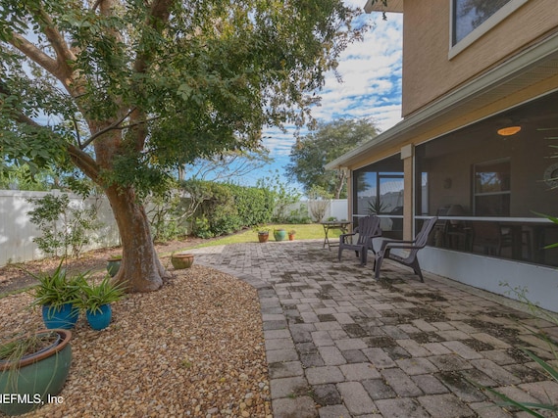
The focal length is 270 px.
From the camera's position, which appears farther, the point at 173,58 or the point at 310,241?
the point at 310,241

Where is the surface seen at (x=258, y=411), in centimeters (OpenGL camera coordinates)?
(-14, -134, -180)

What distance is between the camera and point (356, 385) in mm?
2026

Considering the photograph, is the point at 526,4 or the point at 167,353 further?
the point at 526,4

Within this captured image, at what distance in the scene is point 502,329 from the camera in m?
2.83

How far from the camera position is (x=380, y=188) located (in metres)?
7.10

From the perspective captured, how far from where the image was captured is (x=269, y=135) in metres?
4.13

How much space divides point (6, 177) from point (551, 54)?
4.44m

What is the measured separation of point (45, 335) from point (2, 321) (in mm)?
1709

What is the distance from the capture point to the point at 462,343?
2.58 meters

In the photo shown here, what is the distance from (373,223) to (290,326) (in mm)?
3647

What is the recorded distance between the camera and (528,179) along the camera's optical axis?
11.5 ft

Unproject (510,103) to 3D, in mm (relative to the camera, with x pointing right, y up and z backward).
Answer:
(2912, 1337, -3569)

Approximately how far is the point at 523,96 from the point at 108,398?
519 centimetres

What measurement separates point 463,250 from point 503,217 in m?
0.84

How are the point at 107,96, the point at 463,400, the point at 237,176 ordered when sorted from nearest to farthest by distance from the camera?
1. the point at 463,400
2. the point at 107,96
3. the point at 237,176

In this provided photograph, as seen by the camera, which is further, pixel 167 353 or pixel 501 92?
pixel 501 92

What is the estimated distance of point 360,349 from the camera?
2.47m

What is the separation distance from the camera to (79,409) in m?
1.81

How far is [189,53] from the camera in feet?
9.49

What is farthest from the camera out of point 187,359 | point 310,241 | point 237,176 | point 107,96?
point 237,176

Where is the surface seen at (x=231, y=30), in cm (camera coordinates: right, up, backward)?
(-83, 312, -475)

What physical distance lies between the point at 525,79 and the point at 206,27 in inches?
168
